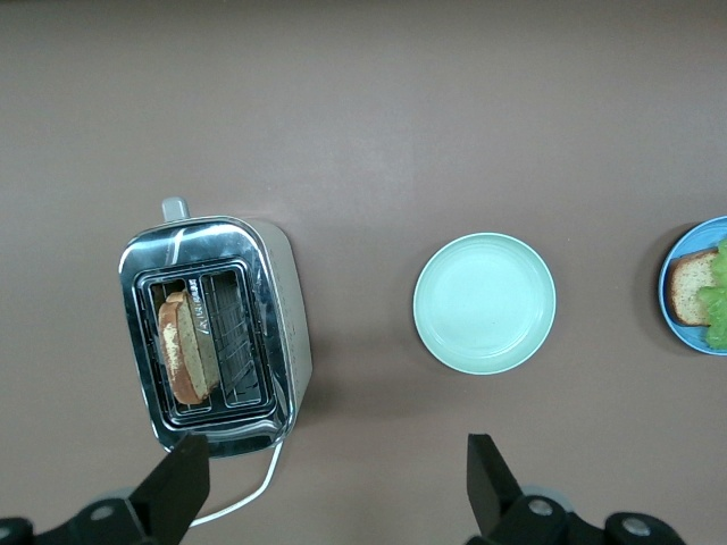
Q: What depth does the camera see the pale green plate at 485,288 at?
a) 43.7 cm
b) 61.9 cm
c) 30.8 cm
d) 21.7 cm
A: b
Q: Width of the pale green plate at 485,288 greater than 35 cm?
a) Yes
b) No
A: b
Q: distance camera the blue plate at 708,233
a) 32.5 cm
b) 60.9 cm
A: b
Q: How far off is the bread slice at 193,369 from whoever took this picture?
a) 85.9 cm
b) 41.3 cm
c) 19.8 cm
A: b
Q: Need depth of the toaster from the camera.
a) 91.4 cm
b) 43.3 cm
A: b
